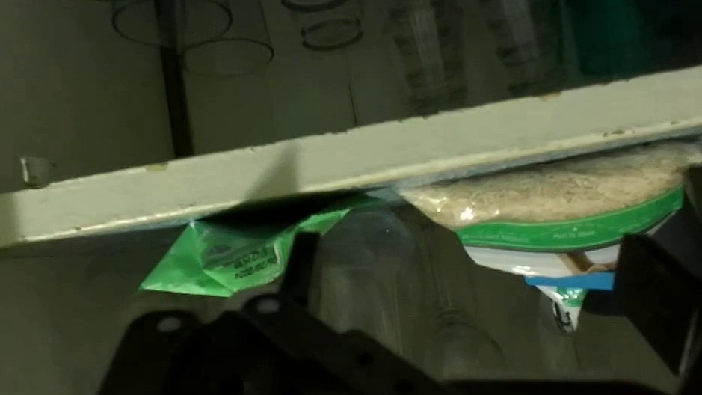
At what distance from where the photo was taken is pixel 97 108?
399mm

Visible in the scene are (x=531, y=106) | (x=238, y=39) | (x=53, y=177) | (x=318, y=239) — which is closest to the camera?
(x=318, y=239)

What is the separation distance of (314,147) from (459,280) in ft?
0.893

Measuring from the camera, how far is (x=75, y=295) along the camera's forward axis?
1.020 ft

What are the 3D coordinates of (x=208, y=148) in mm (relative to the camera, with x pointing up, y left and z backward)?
(49, 142, -549)

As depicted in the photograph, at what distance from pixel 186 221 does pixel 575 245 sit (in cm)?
18.1

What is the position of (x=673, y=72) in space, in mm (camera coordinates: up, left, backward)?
(48, -123, -207)

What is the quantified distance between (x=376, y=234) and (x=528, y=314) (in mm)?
200

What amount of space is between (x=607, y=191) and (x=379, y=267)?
5.62 inches

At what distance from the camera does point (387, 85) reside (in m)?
0.534

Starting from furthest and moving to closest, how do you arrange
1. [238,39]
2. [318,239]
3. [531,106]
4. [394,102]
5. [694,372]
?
[394,102]
[238,39]
[531,106]
[318,239]
[694,372]

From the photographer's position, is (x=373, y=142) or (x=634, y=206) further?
(x=634, y=206)

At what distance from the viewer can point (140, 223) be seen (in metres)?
0.221

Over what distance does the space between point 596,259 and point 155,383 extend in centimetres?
23.1

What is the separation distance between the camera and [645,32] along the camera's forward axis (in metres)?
0.431

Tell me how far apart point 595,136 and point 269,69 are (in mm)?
396

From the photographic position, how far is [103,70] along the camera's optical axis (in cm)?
41.7

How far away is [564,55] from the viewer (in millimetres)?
495

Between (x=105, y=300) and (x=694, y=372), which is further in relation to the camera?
(x=105, y=300)

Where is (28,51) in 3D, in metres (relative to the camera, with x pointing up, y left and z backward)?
(0.085, 0.188, -0.323)

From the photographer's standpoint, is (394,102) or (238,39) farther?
(394,102)

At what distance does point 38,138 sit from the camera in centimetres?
31.9

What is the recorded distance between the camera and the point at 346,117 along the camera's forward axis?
0.538m
